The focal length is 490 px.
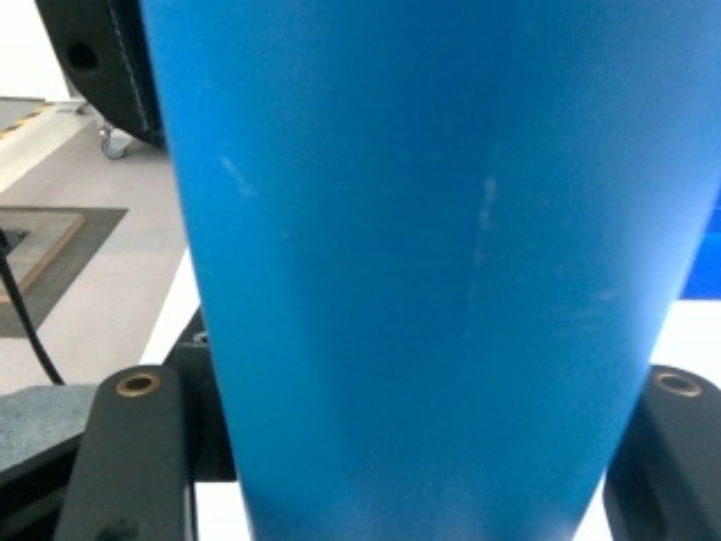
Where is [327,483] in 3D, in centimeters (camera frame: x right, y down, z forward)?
(-0.4, 2.6, 5.8)

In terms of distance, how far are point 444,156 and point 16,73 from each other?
309.3 centimetres

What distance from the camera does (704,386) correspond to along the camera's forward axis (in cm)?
7.7

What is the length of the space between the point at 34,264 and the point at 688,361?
151.1 centimetres

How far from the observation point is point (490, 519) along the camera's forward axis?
6.3 centimetres

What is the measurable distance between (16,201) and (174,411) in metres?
1.946

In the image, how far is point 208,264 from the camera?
0.154ft

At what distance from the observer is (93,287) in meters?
1.262

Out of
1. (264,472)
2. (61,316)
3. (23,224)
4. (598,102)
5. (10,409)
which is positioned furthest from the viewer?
(23,224)

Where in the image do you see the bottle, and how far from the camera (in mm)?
[467,260], 41 mm

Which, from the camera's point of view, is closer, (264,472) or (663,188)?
(663,188)

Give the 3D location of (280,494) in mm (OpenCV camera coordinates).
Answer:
(-10, 29, 63)

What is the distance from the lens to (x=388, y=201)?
3.8 cm

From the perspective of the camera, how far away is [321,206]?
0.127ft

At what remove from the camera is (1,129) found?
2140 millimetres

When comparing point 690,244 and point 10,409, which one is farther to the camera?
point 10,409

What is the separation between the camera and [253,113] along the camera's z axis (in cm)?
3.6

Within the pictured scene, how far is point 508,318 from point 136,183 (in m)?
1.911
